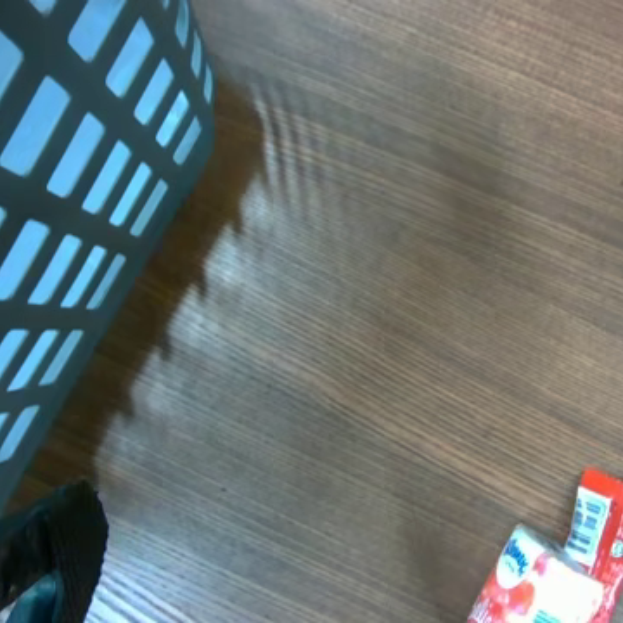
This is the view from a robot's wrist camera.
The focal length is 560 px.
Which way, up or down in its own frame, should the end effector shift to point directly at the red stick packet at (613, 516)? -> Down
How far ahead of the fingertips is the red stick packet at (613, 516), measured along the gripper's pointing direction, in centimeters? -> 12.8 cm
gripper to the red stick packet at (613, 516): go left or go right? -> Right
